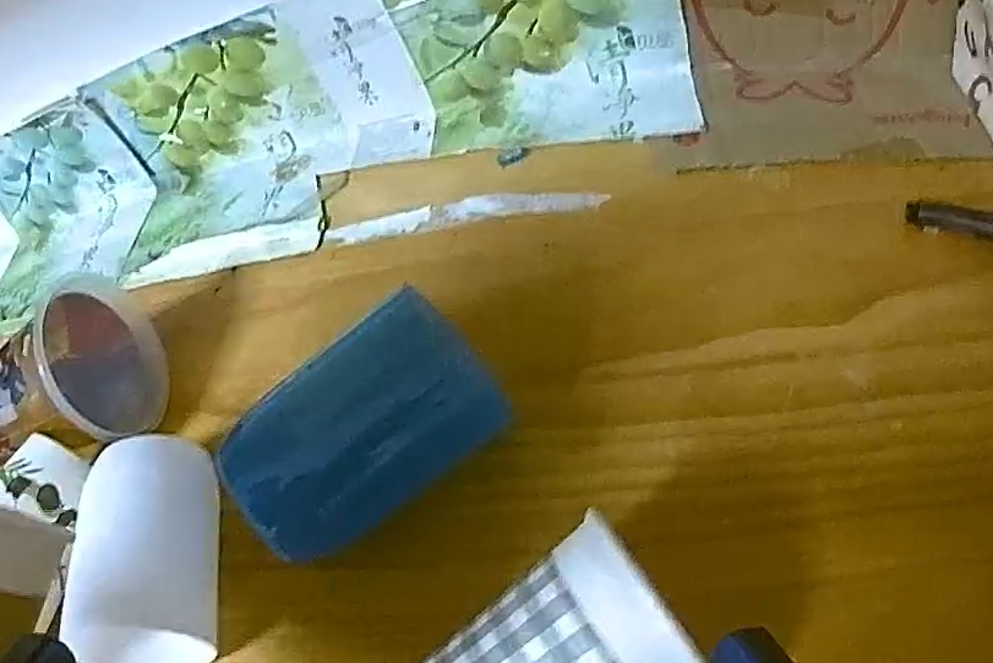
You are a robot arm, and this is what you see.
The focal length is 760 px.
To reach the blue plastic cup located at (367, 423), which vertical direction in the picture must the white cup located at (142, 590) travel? up
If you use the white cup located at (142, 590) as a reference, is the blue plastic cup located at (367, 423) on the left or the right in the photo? right
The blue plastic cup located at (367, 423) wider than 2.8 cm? yes
